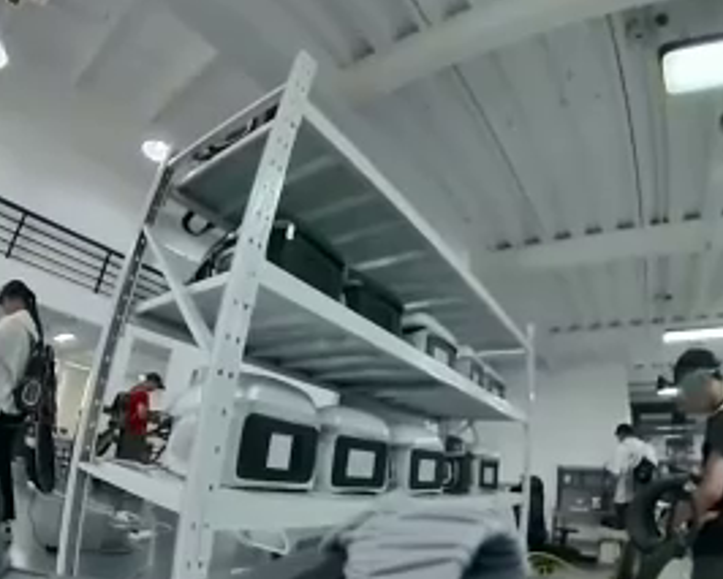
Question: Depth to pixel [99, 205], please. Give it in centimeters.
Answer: About 570.4 cm

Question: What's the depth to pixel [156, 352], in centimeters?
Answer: About 607.5 cm

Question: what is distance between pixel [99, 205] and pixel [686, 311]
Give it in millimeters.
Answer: About 7811 mm

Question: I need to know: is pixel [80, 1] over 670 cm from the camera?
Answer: No

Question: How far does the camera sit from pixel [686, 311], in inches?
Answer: About 141.5 in

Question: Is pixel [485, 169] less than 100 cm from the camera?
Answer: No

